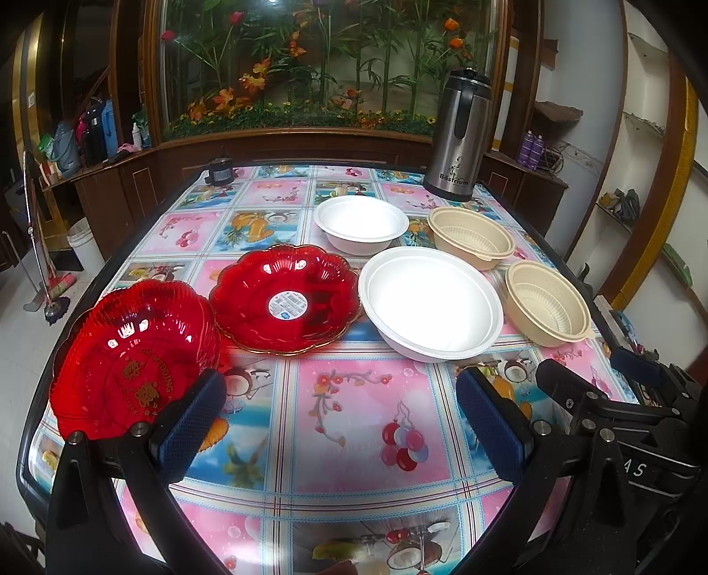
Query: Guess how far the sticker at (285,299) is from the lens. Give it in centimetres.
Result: roughly 30.8 cm
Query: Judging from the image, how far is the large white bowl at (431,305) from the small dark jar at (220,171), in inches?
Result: roughly 20.6 in
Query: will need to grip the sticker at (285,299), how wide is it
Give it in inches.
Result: roughly 1.8 in
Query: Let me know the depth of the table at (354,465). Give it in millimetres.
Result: roughly 181 mm
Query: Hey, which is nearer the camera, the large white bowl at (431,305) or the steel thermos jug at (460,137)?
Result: the large white bowl
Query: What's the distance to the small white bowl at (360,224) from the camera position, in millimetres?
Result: roughly 410 mm
